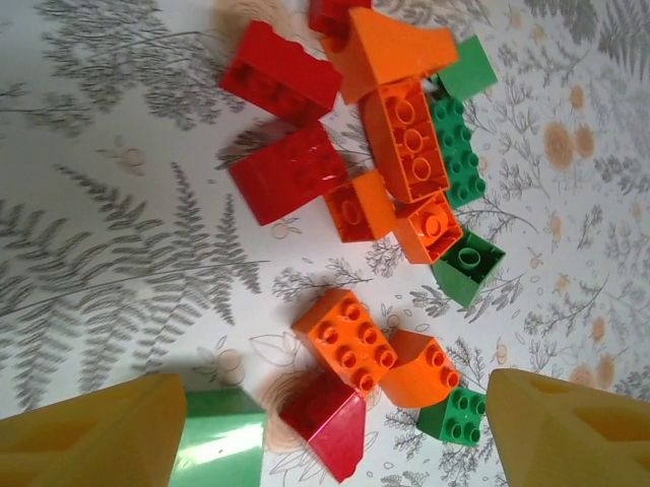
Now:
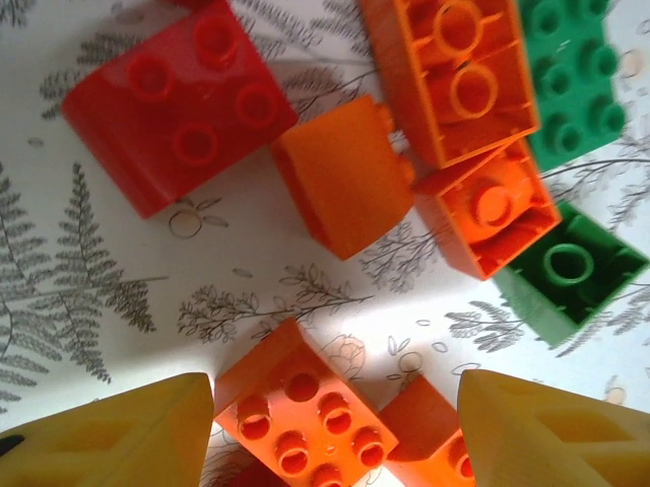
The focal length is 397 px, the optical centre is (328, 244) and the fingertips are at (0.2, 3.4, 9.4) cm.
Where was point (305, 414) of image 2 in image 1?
[354, 333]
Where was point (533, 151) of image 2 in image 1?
[447, 199]
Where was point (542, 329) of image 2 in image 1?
[460, 296]
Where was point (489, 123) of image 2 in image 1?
[428, 185]
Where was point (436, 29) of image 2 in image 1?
[404, 140]
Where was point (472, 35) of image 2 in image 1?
[419, 144]
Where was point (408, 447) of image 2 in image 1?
[403, 358]
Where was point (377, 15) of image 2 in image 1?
[374, 132]
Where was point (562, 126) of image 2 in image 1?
[459, 187]
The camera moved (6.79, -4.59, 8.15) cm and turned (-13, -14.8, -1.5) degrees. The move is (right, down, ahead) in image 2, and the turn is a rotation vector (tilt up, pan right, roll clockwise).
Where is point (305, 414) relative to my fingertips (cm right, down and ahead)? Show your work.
Match in image 1: (354, 333)
Lens distortion: small
With the camera's turn undone = (354, 333) rotated by (13, 14.8, 1.5) degrees = (458, 245)
Disparity in y = 245 − 414 = -169 px
Pixels from centre = 245 − 244 = 1 px
Depth = (focal length × move down − pixels from centre × move ahead) ÷ disparity = (397 × (-4.59) − 1 × 8.15) ÷ (-169) = (-1822.23 − 8.15) ÷ (-169) = -1830.38 ÷ (-169) = 10.8 cm
Right of the camera = (x − centre x) × depth ÷ focal length = (305 − 328) × 10.8 ÷ 397 = -0.6 cm
Down from the camera = (y − centre y) × depth ÷ focal length = (414 − 244) × 10.8 ÷ 397 = 4.6 cm
From the fingertips = (right, down, depth) − fingertips = (-0.6, 4.6, 10.8) − (0.2, 3.4, 9.4) = (-0.8, 1.2, 1.4) cm
Between the fingers? maybe
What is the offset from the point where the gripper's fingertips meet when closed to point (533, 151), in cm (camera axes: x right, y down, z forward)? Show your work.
Match in image 1: (447, 199)
Lens distortion: small
With the camera's turn undone = (447, 199) rotated by (13, 14.8, 1.5) degrees = (586, 96)
Disparity in y = 96 − 151 = -55 px
Pixels from centre = 96 − 244 = -148 px
Depth = (focal length × move down − pixels from centre × move ahead) ÷ disparity = (397 × (-4.59) − (-148) × 8.15) ÷ (-55) = (-1822.23 − (-1206.2)) ÷ (-55) = -616.03 ÷ (-55) = 11.2 cm
Right of the camera = (x − centre x) × depth ÷ focal length = (533 − 328) × 11.2 ÷ 397 = 5.8 cm
Down from the camera = (y − centre y) × depth ÷ focal length = (151 − 244) × 11.2 ÷ 397 = -2.6 cm
From the fingertips = (right, down, depth) − fingertips = (5.8, -2.6, 11.2) − (0.2, 3.4, 9.4) = (5.6, -6.0, 1.8) cm
Between the fingers? no
